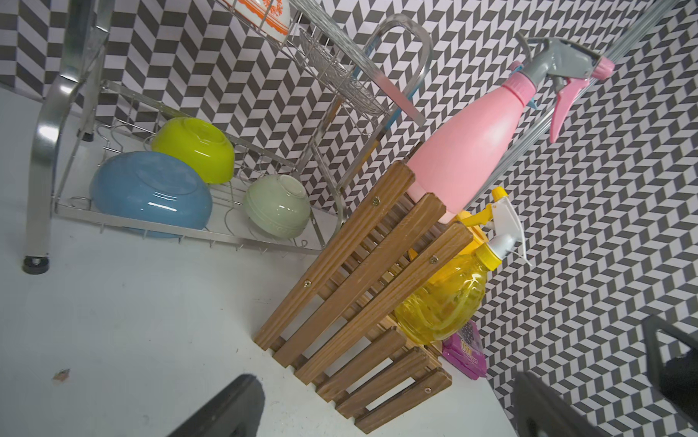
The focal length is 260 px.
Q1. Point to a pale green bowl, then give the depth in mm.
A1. (277, 206), 425mm

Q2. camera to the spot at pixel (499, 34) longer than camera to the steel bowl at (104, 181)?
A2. No steel bowl in this image

